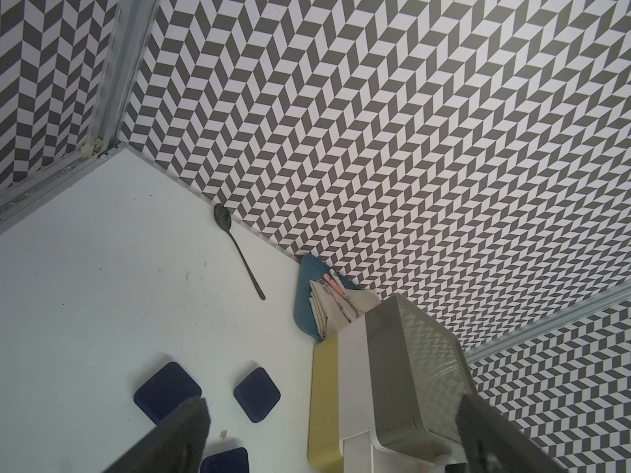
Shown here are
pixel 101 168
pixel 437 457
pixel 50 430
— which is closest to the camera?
pixel 50 430

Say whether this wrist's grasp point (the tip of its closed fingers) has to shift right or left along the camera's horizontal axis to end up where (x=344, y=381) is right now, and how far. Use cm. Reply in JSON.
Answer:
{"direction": "right", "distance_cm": 4.5}

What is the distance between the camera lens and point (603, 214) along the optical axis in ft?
1.94

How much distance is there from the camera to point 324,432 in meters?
0.39

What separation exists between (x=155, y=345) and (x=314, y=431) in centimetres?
26.9

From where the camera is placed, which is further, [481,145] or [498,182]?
[498,182]

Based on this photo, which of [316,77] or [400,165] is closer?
[316,77]

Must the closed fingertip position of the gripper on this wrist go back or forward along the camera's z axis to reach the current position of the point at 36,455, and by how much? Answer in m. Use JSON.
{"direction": "forward", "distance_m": 0.151}

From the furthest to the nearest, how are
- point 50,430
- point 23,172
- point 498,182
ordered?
point 498,182, point 23,172, point 50,430

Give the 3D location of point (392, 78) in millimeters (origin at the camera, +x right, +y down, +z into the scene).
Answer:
(128, -240, 447)

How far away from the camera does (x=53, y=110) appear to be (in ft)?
1.20

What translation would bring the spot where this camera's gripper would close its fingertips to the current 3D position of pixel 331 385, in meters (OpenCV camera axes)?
(0.025, 0.181, 0.342)

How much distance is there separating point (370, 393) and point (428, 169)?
405 millimetres

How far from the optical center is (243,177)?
1.815 feet

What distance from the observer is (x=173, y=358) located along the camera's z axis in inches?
13.91

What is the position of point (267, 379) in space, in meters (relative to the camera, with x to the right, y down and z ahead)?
(-0.076, 0.215, 0.411)

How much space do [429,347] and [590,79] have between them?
0.49 m

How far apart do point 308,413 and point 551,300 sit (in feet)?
2.59

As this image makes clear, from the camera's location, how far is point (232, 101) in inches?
18.56

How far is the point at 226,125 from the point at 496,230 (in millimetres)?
626

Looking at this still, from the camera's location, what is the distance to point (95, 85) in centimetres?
41.7

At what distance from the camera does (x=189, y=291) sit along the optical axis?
42.4 centimetres

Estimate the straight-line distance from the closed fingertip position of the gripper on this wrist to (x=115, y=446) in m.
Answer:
0.33

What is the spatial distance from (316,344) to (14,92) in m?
0.53

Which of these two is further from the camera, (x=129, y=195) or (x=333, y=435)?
(x=129, y=195)

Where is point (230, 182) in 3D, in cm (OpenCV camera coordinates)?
(-17.5, -10.2, 56.0)

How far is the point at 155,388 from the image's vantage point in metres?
0.31
